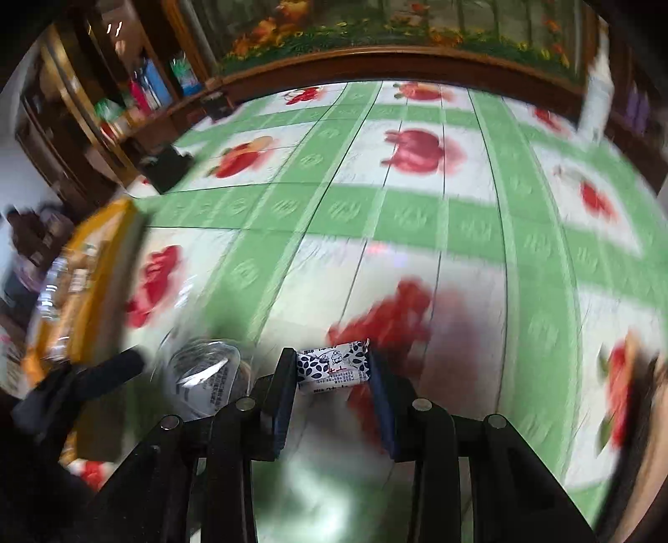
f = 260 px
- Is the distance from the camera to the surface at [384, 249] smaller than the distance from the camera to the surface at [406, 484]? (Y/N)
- N
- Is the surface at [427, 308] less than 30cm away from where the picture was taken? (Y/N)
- Y
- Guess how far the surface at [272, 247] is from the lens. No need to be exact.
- 19cm
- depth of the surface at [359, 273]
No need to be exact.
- 16cm
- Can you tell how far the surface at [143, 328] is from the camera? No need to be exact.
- 18cm
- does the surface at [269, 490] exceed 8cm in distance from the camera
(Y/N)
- Y
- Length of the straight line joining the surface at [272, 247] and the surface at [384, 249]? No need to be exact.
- 8cm
